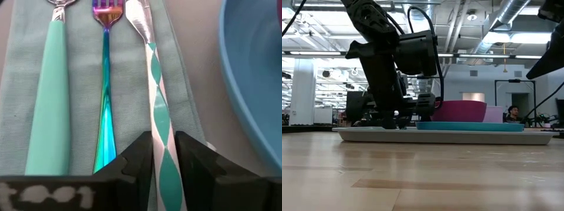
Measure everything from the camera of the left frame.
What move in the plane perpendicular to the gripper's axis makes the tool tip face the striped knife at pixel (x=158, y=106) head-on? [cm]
0.4 left, 2.0 up
